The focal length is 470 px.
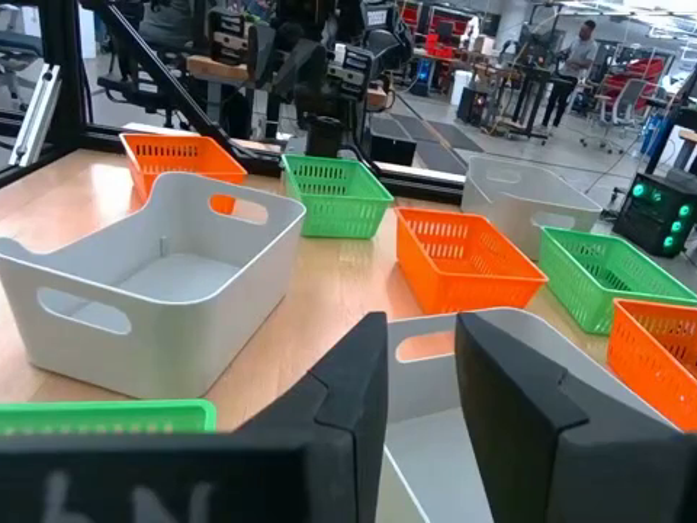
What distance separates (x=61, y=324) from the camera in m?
0.284

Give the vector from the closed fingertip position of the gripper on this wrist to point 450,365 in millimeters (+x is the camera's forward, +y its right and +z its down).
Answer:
(198, 49, 50)

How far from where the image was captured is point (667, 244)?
3127mm

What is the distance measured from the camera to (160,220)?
0.444 m

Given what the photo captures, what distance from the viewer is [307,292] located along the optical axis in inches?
17.40

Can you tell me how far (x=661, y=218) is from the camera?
314.2 centimetres

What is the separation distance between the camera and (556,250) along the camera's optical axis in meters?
0.505

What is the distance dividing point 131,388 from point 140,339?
44mm

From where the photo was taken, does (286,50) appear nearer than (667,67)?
Yes

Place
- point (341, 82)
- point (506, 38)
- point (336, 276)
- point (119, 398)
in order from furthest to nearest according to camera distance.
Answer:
point (506, 38), point (341, 82), point (336, 276), point (119, 398)

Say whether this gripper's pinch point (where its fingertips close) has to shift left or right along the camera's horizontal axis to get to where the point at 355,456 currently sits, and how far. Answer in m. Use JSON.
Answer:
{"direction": "left", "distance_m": 0.017}

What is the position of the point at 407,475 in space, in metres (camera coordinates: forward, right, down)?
(0.276, 0.035, 0.126)

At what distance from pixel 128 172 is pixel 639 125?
486.1 centimetres

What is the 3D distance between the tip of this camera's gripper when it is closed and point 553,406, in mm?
45

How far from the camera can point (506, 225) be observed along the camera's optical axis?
57.7 centimetres

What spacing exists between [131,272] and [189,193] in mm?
89

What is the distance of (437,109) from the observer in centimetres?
446.1

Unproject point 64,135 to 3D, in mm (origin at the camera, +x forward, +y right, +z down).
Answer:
(669, -386, -172)

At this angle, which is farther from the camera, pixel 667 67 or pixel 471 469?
pixel 667 67

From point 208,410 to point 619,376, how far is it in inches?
13.52

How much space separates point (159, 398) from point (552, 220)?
47.4 centimetres

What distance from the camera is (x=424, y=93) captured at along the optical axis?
4.502 metres

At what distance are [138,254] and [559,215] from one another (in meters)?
0.464

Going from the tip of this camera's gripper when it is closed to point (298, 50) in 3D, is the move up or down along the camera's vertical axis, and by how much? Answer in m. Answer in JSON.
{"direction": "up", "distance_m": 0.237}

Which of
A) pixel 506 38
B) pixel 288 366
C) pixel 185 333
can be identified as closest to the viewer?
pixel 185 333

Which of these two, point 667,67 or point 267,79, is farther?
point 667,67

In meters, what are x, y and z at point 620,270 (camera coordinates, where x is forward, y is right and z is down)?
(0.535, 0.322, 0.011)
